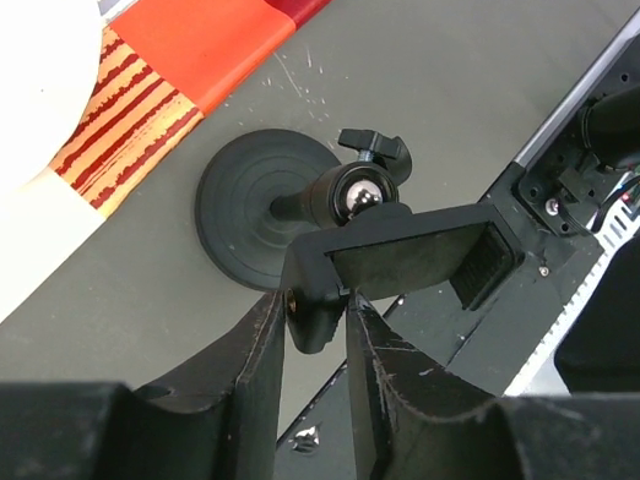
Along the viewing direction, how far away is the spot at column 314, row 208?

18 centimeters

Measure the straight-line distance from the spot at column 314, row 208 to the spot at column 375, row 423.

11 centimeters

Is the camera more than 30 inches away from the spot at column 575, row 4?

No

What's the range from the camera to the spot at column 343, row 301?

13 centimeters

